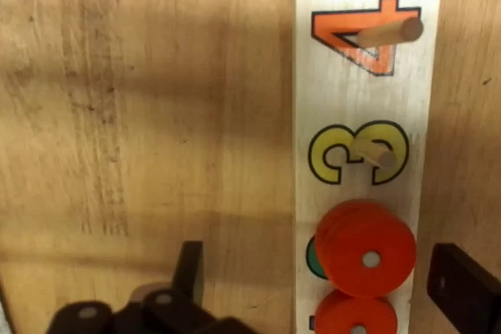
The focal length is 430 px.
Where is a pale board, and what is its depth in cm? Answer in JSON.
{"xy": [348, 96], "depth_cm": 17.6}
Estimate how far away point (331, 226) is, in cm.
17.1
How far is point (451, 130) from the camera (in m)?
0.185
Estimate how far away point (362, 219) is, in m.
0.164
